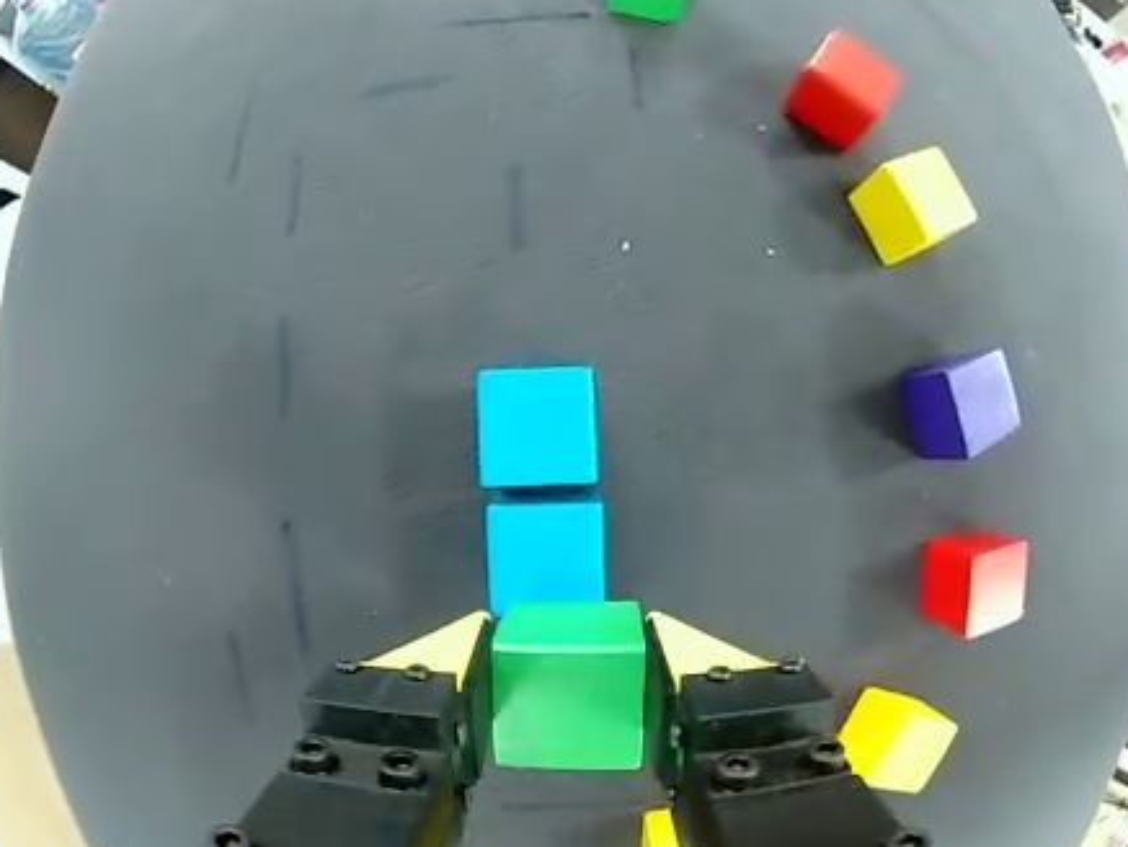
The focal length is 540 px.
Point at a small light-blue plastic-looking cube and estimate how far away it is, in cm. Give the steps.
Location: (538, 429)
Opposite edges: (536, 367), (536, 486)
Apparent size = 486 − 367 = 119 px
True size ≈ 3.0 cm
Depth = focal length × true size / apparent size = 540 × 3.0 / 119 = 13.6 cm
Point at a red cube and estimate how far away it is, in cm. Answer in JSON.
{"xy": [842, 91], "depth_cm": 14.5}
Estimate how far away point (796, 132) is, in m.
0.17
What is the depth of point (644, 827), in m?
0.16
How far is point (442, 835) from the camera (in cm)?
5.5
